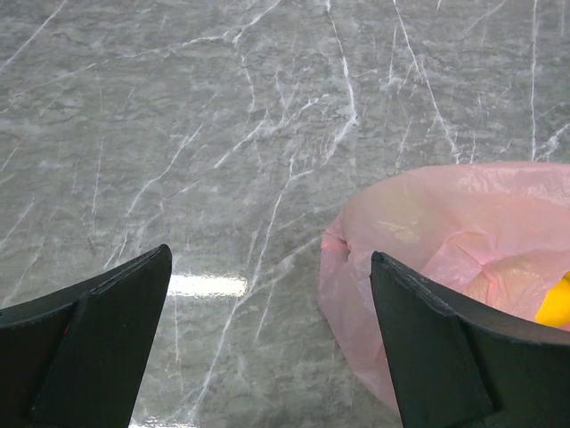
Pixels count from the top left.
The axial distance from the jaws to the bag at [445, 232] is 75 mm.
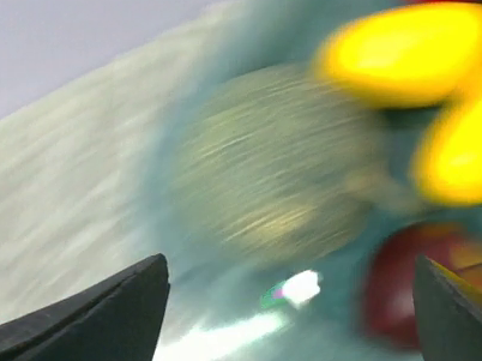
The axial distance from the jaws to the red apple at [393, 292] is 59 mm.
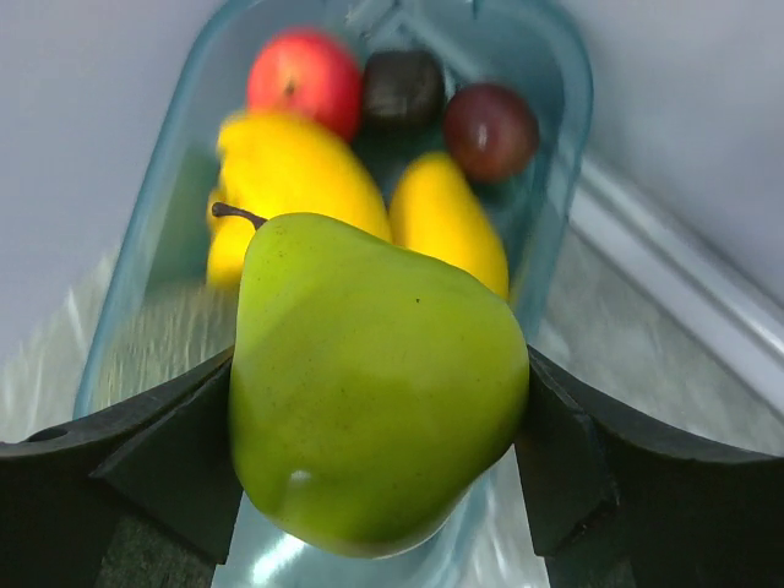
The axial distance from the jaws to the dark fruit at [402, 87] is 205 mm.
